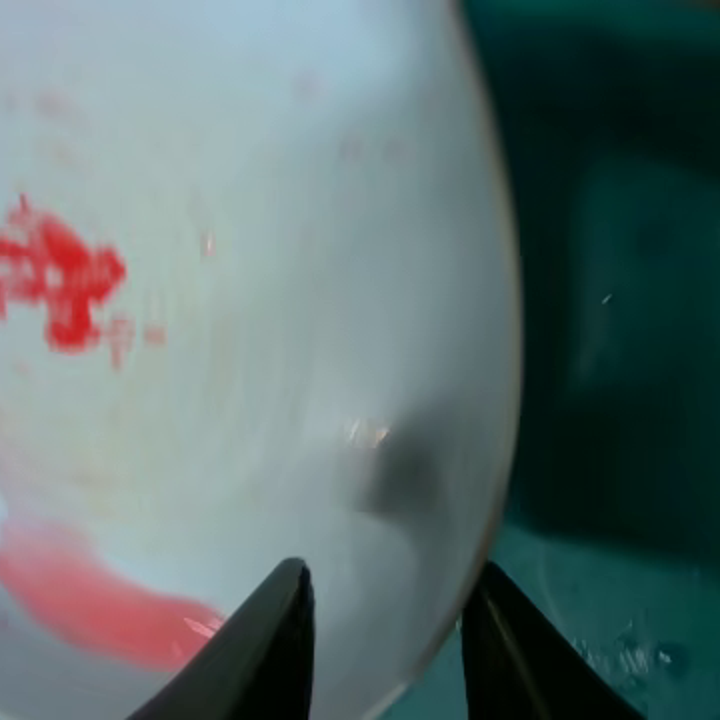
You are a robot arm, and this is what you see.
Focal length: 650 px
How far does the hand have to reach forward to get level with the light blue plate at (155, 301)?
About 3.5 cm.
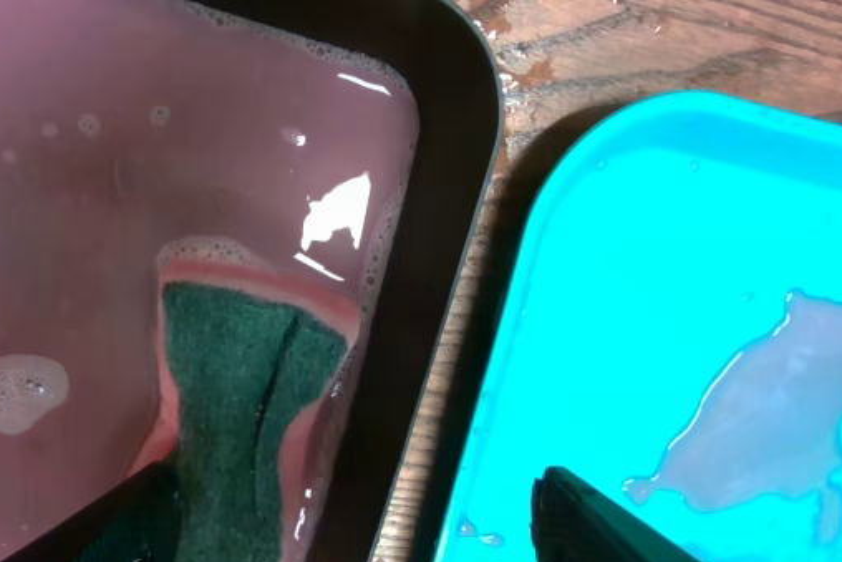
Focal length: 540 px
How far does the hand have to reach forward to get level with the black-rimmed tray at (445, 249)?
About 5.1 cm.
